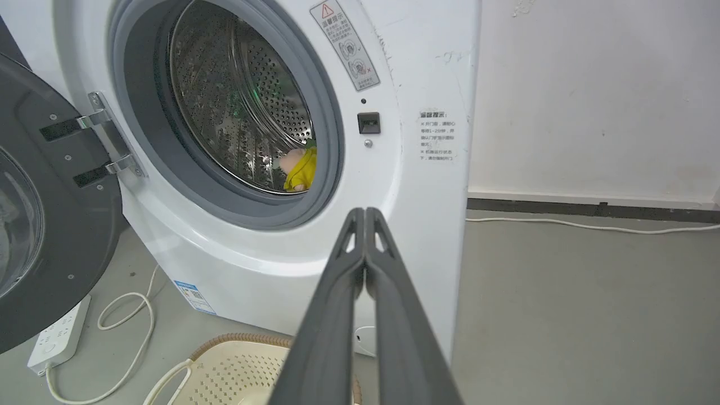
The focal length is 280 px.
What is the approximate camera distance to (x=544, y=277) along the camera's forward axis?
637 mm

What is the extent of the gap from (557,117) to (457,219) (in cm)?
58.0

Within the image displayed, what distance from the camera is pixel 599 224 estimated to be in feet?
2.38

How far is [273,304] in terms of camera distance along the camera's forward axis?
0.52 meters

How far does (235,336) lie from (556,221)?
0.84 meters

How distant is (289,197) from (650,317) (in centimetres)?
74.5

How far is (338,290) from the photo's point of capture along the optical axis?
71mm

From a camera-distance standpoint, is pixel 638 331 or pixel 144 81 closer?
pixel 144 81

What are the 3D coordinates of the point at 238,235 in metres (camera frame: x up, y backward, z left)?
(-0.062, -0.465, 0.204)

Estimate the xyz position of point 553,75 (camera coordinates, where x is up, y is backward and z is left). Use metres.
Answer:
(0.285, -0.619, -0.448)

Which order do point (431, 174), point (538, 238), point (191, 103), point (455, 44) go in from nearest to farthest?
1. point (455, 44)
2. point (431, 174)
3. point (191, 103)
4. point (538, 238)

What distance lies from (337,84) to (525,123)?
0.62 meters

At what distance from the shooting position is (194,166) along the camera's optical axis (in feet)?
1.52

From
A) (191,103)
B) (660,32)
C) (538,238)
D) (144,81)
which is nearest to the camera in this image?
(144,81)

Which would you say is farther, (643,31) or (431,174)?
(643,31)

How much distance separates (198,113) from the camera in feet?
1.54

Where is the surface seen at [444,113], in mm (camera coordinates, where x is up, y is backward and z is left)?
(72, -232, -72)

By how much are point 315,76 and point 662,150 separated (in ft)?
2.75

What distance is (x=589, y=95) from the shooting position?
2.016 feet

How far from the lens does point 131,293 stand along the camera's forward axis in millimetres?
794

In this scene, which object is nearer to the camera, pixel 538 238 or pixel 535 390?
pixel 535 390

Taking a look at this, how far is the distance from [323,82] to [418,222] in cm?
17.6

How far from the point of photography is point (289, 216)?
39.1cm
